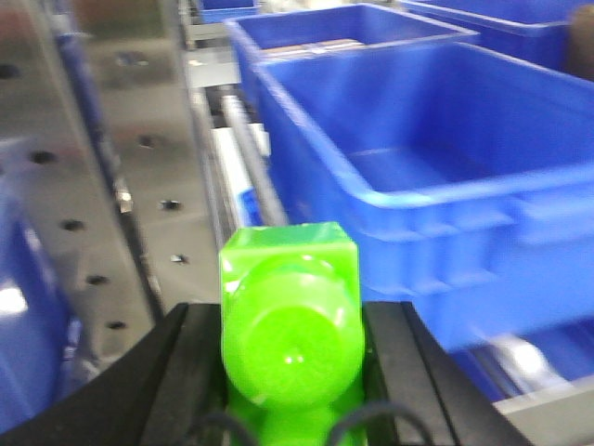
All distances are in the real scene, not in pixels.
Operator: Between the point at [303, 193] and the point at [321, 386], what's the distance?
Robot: 382 millimeters.
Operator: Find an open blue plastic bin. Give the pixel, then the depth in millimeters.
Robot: [436, 199], 287 millimeters
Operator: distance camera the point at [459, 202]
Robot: 292 millimeters.
